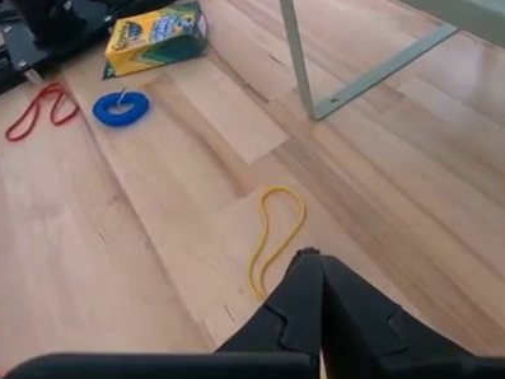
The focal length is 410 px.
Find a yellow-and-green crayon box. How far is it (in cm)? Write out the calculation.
Pixel: (159, 37)
Opposite edges: (106, 50), (206, 26)
Size in pixels = √((206 - 106)² + (50 - 26)²) = 103 px
Physical size ≈ 10.9 cm
Distance = focal length × physical size / size in pixels = 410 × 10.9 / 103 = 43.4 cm
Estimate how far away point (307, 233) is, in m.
0.283
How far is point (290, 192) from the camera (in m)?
0.305
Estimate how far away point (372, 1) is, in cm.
43.0
